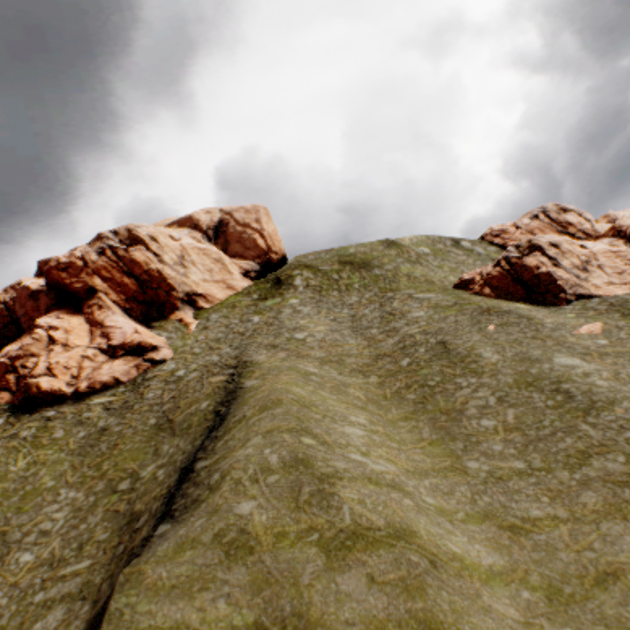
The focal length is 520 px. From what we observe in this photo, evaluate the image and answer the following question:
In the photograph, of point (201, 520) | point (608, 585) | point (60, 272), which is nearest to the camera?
point (608, 585)

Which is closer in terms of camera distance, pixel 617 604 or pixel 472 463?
pixel 617 604

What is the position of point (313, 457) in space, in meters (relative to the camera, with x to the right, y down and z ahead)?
(-0.01, 5.79, 20.64)

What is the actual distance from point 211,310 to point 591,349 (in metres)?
37.4

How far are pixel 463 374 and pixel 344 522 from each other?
1634cm

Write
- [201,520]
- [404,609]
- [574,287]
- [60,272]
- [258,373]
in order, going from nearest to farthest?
1. [404,609]
2. [201,520]
3. [258,373]
4. [574,287]
5. [60,272]

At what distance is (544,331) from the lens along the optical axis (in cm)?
3480

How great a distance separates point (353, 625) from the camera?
13347mm

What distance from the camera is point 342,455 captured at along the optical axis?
2149 centimetres

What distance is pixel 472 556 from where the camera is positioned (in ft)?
53.6

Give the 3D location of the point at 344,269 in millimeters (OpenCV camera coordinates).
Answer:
(3488, -4809, 58057)

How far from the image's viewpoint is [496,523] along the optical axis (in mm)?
18281

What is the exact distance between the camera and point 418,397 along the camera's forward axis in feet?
99.1

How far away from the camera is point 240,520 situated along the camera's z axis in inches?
698

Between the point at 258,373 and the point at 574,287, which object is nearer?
the point at 258,373

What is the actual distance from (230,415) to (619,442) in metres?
20.0

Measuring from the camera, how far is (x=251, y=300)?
55.7 m

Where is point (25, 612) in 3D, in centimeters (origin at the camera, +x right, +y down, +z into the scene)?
(-1290, 1353, 2427)

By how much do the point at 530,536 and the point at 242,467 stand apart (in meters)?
11.4

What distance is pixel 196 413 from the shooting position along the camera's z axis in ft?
114

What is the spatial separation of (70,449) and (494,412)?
29.0 meters

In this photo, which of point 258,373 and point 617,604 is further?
point 258,373

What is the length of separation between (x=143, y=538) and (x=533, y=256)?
123 feet
